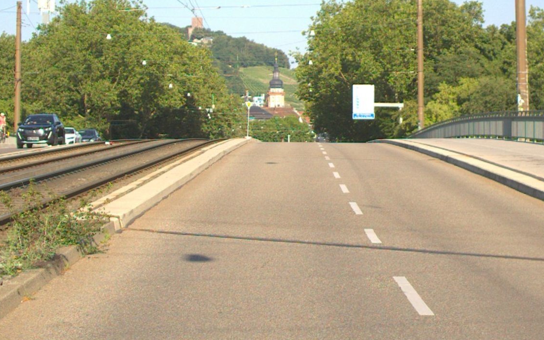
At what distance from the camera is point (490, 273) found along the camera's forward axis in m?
16.4

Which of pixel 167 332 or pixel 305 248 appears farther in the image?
pixel 305 248

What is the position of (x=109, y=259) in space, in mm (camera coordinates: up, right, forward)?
(-936, -1718, 17550)

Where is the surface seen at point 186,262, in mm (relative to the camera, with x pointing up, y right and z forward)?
(-950, -887, 17127)

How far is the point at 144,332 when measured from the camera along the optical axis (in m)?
11.8

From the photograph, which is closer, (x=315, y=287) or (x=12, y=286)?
(x=12, y=286)

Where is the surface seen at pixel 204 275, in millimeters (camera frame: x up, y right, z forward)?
(-1010, -648, 15965)

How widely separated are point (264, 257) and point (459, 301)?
14.0 feet

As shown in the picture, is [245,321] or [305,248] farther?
[305,248]

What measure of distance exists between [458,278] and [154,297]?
3.26 metres

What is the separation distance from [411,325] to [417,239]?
7.98m

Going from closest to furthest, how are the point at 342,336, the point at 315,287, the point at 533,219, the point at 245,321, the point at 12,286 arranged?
the point at 342,336 → the point at 245,321 → the point at 12,286 → the point at 315,287 → the point at 533,219

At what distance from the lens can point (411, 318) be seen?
1274 cm

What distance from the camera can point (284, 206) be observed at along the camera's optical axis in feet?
86.7

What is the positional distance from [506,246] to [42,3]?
51368mm

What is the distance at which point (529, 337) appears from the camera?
11775 mm

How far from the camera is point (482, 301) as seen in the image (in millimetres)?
13893

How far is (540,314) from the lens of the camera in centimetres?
1302

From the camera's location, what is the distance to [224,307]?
13.3m

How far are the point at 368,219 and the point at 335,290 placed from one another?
8.94 metres

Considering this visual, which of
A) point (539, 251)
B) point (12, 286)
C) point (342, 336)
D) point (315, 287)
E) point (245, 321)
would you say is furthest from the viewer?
point (539, 251)

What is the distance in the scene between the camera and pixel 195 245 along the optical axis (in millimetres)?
19187

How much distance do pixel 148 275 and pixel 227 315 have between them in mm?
3124
